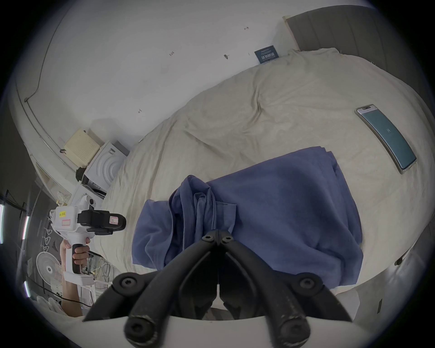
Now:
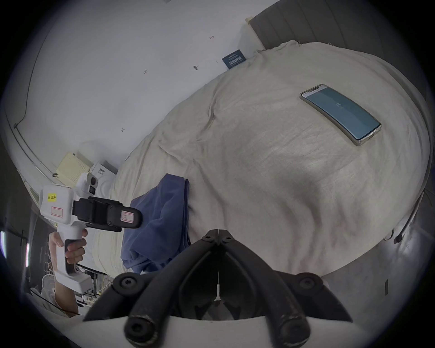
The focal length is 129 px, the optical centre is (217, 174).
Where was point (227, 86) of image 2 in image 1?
[269, 80]
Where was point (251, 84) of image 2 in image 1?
[300, 84]
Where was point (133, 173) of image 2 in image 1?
[150, 158]
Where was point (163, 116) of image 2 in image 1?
[185, 102]
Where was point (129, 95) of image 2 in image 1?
[151, 76]
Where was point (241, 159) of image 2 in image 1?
hidden
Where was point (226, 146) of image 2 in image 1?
[285, 147]
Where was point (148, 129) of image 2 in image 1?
[167, 113]
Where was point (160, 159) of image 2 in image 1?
[188, 147]
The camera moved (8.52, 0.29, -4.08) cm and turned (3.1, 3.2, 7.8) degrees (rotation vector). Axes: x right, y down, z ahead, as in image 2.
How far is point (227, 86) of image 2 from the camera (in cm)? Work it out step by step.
Match in image 1: (269, 80)
Lens distortion: too large to triangulate
Estimated depth ≈ 45.0 cm
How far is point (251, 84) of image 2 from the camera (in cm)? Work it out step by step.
Match in image 1: (300, 84)
Lens distortion: too large to triangulate
Estimated depth ≈ 34.2 cm
